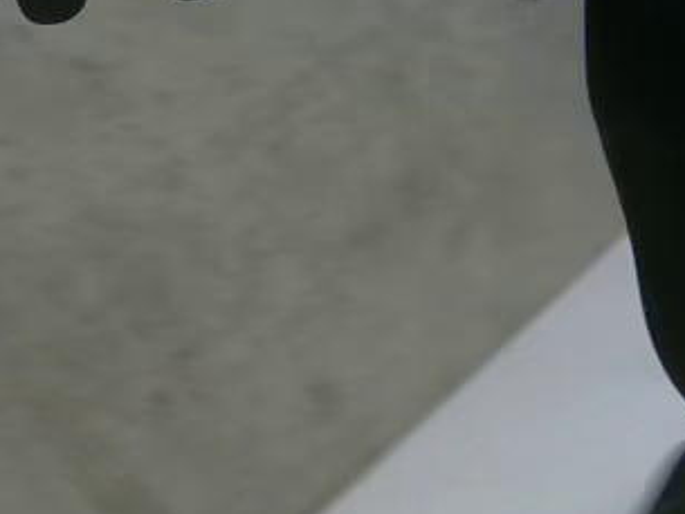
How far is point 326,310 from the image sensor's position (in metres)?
0.735

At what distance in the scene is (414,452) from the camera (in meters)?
0.700

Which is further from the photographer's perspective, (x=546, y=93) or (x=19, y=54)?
(x=546, y=93)

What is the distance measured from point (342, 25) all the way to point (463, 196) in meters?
0.187

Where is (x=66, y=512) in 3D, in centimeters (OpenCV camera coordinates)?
(-19.7, 18.4, 60.2)

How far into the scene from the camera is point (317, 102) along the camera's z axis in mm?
776

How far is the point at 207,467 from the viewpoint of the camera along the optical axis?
658mm

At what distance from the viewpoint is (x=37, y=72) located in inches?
26.19

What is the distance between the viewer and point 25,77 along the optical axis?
0.660 m

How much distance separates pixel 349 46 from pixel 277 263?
0.709ft

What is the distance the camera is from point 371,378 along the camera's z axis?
0.741 meters

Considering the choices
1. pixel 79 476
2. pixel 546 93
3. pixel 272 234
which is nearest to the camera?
pixel 79 476

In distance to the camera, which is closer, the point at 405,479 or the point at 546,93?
the point at 405,479

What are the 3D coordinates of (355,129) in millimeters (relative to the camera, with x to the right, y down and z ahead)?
(9, -111, 788)

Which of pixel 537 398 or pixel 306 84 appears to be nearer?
pixel 537 398

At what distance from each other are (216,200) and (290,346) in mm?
132

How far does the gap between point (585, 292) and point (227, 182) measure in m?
0.333

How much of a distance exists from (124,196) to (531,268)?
382 mm

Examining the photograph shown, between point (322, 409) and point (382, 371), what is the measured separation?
0.066 metres

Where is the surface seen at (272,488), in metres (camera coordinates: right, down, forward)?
(-0.055, 0.181, 0.679)

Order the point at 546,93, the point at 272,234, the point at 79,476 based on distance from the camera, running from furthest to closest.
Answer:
1. the point at 546,93
2. the point at 272,234
3. the point at 79,476

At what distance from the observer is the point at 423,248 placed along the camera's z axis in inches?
31.18

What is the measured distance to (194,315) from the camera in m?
0.680
